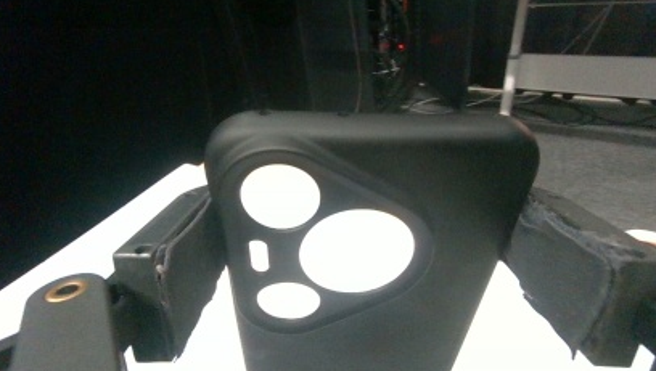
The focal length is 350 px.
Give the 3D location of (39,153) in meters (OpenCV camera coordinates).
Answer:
(-0.761, -0.085, 0.916)

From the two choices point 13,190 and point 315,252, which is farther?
point 13,190

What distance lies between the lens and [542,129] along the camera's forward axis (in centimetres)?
166.7

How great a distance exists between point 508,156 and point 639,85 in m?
1.68

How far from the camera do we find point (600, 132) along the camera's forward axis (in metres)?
1.58

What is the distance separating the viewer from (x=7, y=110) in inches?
32.96

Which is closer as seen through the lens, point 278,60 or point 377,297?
point 377,297

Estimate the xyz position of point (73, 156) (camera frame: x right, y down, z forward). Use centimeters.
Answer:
(-72.8, -8.3, 99.2)

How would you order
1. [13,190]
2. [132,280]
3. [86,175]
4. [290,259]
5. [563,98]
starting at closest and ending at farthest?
[132,280] → [290,259] → [13,190] → [86,175] → [563,98]

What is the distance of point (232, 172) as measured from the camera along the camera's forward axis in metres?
0.08

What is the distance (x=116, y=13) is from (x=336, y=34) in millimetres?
740

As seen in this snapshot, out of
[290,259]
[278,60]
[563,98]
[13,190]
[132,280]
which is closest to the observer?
[132,280]

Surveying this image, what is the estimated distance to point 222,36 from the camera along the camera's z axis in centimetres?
141.0

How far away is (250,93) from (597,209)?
142.7cm

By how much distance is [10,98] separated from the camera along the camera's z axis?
839 millimetres

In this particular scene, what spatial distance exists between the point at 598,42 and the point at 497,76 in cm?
47.2

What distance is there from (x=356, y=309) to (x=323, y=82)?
4.864 feet

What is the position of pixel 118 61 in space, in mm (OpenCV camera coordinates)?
(-641, -378, 1060)

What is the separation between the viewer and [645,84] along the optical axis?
1270mm

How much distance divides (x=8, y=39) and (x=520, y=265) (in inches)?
44.83

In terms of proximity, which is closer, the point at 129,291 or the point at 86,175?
the point at 129,291

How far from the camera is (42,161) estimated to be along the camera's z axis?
92.7 centimetres

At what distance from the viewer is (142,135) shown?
46.61 inches
